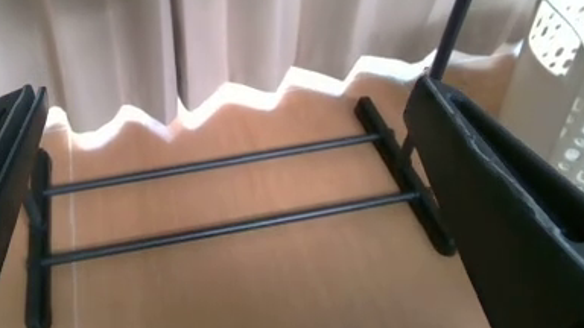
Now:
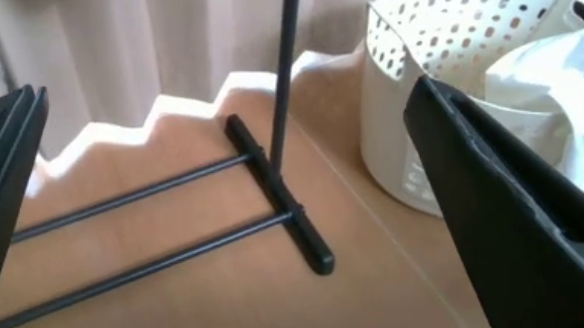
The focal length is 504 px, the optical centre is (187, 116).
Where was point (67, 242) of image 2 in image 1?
[199, 185]
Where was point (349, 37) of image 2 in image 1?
[491, 37]
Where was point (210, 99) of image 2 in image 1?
[342, 78]
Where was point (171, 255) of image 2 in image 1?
[296, 212]
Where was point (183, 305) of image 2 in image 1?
[304, 258]
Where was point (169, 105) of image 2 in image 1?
[300, 78]
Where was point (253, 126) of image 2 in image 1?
[383, 110]
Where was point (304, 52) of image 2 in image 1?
hidden
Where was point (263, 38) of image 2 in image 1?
[403, 29]
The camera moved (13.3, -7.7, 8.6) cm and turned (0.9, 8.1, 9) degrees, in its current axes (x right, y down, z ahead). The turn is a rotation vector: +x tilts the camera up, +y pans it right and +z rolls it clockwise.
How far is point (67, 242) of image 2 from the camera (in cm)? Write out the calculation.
Same point in image 1: (199, 185)
Lens distortion: small
With the camera's turn undone = (199, 185) rotated by (-0.9, -8.1, -9) degrees = (139, 196)
Disparity in x = 139 − 67 = 72 px
Pixels from centre = 139 − 187 = -48 px
Depth = (focal length × move right − pixels from centre × move ahead) ÷ disparity = (504 × 13.3 − (-48) × 8.6) ÷ 72 = (6703.2 − (-412.8)) ÷ 72 = 7116 ÷ 72 = 98.8 cm
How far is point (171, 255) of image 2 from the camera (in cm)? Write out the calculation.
Same point in image 1: (296, 212)
Lens distortion: small
With the camera's turn undone = (296, 212) rotated by (-0.9, -8.1, -9) degrees = (238, 206)
Disparity in x = 238 − 171 = 67 px
Pixels from centre = 238 − 187 = 51 px
Depth = (focal length × move right − pixels from centre × move ahead) ÷ disparity = (504 × 13.3 − 51 × 8.6) ÷ 67 = (6703.2 − 438.6) ÷ 67 = 6264.6 ÷ 67 = 93.5 cm
